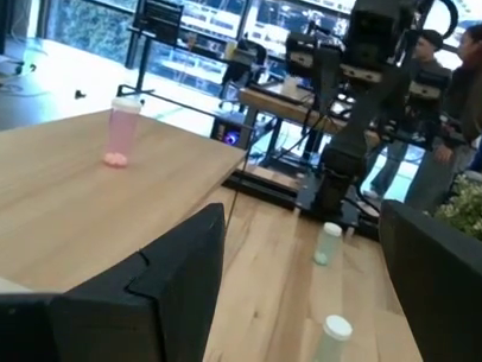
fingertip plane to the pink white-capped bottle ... 0.233 meters
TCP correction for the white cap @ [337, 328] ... right 0.058 meters, down 0.230 meters
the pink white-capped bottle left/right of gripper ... left
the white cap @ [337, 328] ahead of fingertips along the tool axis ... 0.193 meters
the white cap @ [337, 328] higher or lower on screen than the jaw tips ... lower
